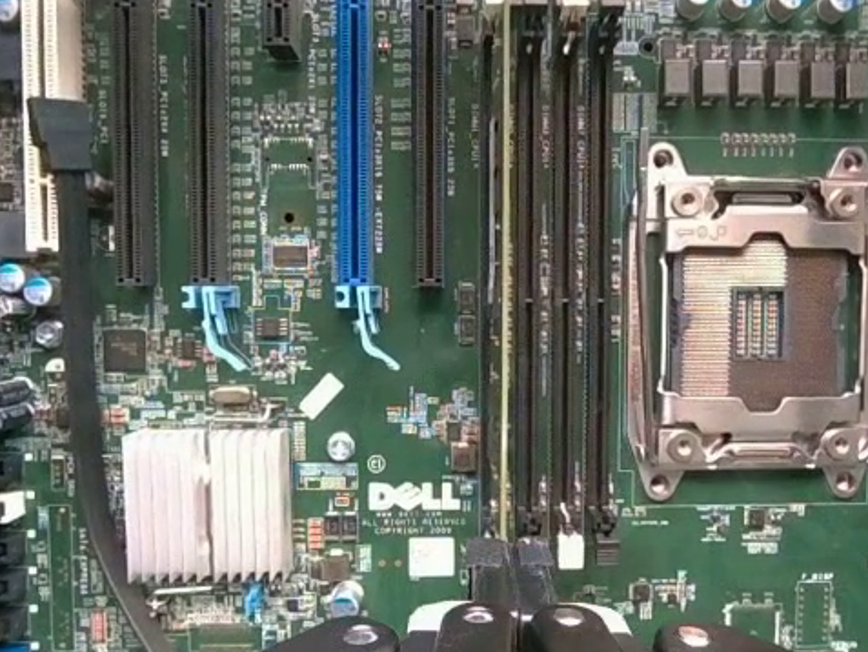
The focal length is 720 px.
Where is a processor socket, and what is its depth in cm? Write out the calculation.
Location: (754, 275)
Endpoints: (754, 180), (757, 469)
Span in the image = √((757 - 754)² + (469 - 180)²) = 289 px
Actual span ≈ 8.3 cm
Depth = focal length · actual span / span in the image = 720 · 8.3 / 289 = 20.7 cm
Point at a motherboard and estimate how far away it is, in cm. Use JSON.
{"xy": [448, 232], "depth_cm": 20.6}
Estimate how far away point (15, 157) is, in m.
0.201
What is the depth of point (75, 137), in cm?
18.3
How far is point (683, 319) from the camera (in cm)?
20.6
